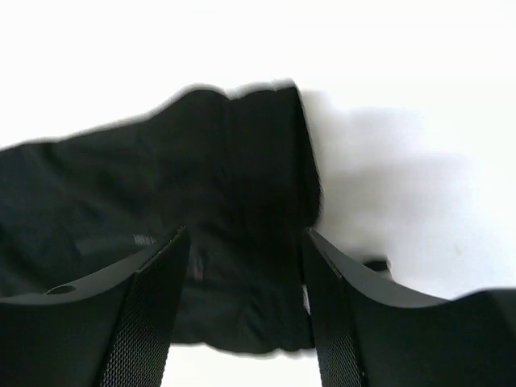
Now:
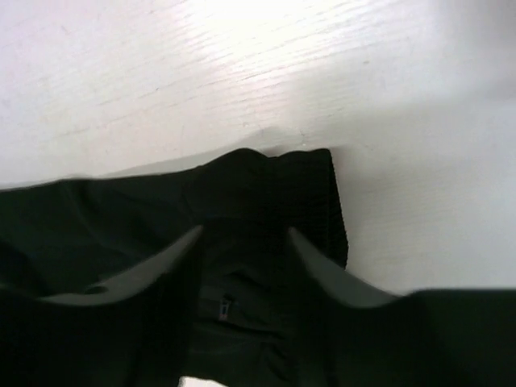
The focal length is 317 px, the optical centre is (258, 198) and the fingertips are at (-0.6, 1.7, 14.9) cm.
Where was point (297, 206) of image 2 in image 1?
[266, 154]
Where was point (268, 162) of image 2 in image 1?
[231, 106]
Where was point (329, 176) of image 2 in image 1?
[297, 120]
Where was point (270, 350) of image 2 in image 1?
[248, 306]
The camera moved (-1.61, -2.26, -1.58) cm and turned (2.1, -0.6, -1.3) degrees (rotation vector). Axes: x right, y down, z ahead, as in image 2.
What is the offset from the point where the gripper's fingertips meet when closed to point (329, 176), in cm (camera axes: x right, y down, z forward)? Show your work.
Same point in image 1: (297, 120)
Lens distortion: small
With the camera's turn undone = (297, 120) rotated by (-2.1, 0.6, 1.3) degrees = (302, 133)
Parallax in y = 133 − 176 = -43 px
Pixels from centre = 133 − 198 = -65 px
Depth = (focal length × move down − pixels from centre × move ahead) ÷ parallax = (317 × (-2.26) − (-65) × (-1.58)) ÷ (-43) = (-716.42 − 102.7) ÷ (-43) = -819.12 ÷ (-43) = 19.0 cm
Right of the camera = (x − centre x) × depth ÷ focal length = (329 − 258) × 19.0 ÷ 317 = 4.3 cm
Down from the camera = (y − centre y) × depth ÷ focal length = (176 − 198) × 19.0 ÷ 317 = -1.3 cm
Offset = (right, down, depth) − fingertips = (4.3, -1.3, 19.0) − (-0.6, 1.7, 14.9) = (4.9, -3.0, 4.1) cm
If I closed now, would that point be between the fingertips? no
